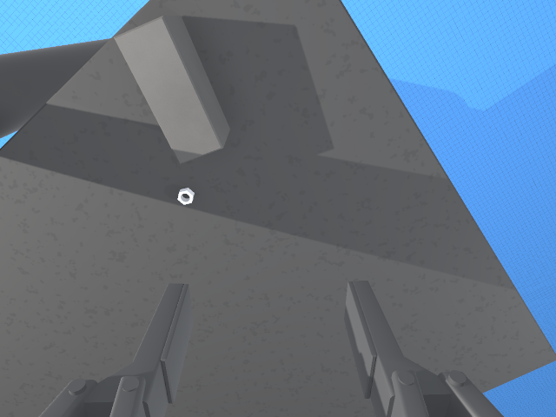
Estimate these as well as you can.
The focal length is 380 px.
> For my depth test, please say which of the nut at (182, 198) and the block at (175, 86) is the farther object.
Farther: the nut
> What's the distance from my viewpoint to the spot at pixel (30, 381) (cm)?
I'd say 57.5 cm.
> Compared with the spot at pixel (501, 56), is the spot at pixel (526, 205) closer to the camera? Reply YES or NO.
NO
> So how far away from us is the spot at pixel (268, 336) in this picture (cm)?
It's about 53.9 cm away.
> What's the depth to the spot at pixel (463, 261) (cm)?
48.4 cm.
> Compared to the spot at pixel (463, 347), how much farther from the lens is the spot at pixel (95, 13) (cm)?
It's 61.1 cm deeper.
